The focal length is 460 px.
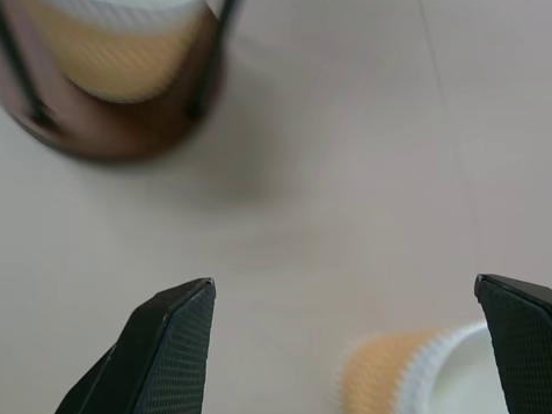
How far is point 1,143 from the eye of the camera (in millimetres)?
196

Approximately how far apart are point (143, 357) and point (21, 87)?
14.7cm

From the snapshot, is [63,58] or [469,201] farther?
[469,201]

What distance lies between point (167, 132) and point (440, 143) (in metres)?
0.16

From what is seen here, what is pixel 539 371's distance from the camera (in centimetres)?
7.4

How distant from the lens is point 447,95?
289 mm

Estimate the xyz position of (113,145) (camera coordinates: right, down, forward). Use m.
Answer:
(-0.070, -0.026, 0.201)

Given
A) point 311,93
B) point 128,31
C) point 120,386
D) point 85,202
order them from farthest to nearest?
point 311,93, point 85,202, point 128,31, point 120,386

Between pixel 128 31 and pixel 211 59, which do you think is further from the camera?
pixel 211 59

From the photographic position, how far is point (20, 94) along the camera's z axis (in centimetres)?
19.5

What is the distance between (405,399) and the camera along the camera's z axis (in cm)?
16.3

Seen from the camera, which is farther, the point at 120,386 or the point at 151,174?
the point at 151,174

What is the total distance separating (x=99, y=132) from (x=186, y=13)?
0.235 ft

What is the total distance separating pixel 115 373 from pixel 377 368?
151mm

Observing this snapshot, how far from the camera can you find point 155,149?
0.686 ft

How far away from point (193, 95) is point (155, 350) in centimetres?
15.9

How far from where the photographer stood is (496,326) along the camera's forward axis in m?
0.09

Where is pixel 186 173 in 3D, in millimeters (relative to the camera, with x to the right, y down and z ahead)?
(-42, -15, 217)

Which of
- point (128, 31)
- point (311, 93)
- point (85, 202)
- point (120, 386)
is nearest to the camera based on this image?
point (120, 386)

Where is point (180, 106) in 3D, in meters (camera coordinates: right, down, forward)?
(-0.044, -0.047, 0.218)

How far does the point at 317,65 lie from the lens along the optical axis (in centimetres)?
25.4

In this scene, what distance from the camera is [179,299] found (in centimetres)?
8.3

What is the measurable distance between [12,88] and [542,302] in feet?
0.68
